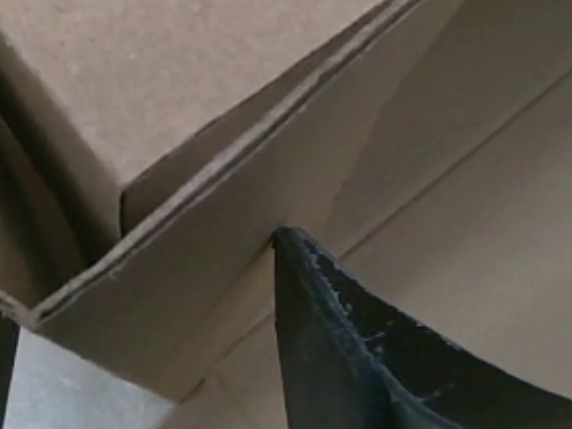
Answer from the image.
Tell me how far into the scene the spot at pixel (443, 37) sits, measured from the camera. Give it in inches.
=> 10.2
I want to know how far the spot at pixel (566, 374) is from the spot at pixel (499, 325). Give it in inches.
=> 0.8
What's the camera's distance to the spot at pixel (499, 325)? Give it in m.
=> 0.236
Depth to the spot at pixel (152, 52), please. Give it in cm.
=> 7.9
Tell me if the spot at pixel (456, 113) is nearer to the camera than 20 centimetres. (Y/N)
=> N
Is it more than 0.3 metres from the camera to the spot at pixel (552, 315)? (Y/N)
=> N
